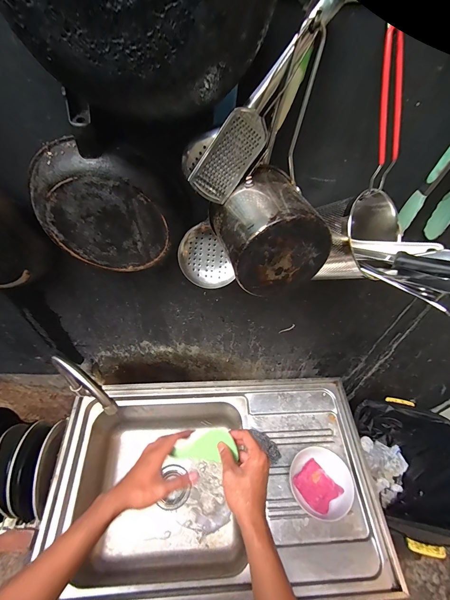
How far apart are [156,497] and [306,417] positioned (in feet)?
1.634

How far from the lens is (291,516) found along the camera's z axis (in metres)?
0.683

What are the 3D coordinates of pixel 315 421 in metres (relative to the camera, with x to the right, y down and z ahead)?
(0.259, 0.345, 0.820)

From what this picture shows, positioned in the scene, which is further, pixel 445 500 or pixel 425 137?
pixel 445 500

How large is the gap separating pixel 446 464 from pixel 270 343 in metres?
0.801

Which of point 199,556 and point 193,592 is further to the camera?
point 199,556

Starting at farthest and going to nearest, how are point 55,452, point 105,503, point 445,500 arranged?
point 445,500
point 55,452
point 105,503

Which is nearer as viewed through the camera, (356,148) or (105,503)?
(356,148)

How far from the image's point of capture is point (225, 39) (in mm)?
229

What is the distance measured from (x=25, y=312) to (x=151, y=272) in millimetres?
323

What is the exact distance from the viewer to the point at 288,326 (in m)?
0.733

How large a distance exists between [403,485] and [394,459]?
0.094 metres

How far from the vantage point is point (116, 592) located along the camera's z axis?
0.587 m

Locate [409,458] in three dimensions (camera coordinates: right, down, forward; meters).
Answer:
(0.773, 0.664, 1.203)

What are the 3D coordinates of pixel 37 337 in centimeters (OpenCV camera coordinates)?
(-47.6, 9.5, 73.2)

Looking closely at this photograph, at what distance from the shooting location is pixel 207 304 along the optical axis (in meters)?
0.655

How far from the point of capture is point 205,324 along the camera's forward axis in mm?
716

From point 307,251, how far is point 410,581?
1.610 meters

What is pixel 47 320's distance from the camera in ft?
2.233

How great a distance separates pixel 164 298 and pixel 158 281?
55 millimetres

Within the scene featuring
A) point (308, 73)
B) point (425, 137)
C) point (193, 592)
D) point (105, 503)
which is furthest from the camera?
point (193, 592)

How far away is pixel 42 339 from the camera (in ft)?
2.450

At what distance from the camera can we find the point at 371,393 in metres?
1.119
